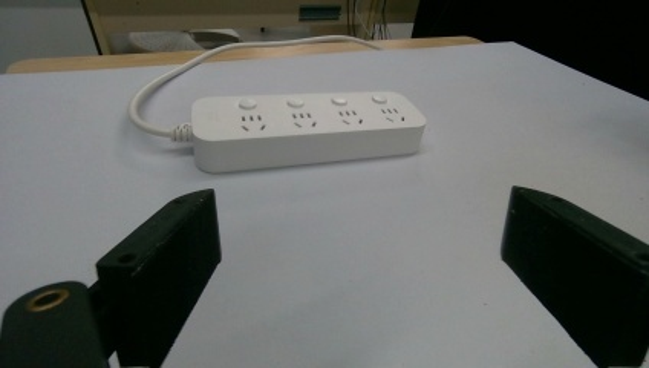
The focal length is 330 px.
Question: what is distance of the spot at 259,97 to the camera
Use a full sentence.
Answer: The spot at 259,97 lies at roughly 29.6 cm from the camera.

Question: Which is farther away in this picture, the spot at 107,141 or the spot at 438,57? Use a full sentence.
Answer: Of the spot at 107,141 and the spot at 438,57, the one sitting further away is the spot at 438,57.

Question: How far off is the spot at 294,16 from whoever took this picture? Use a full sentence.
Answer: The spot at 294,16 sits 145.8 cm from the camera.

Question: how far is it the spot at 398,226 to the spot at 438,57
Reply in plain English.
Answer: Straight-line distance, the spot at 398,226 to the spot at 438,57: 39.0 cm.

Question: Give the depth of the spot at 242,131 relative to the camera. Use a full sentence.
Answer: From the viewpoint of this photo, the spot at 242,131 is 25.3 cm away.

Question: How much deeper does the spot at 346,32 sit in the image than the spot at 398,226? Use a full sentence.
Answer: The difference in camera distance, the spot at 346,32 minus the spot at 398,226, is 139.4 cm.

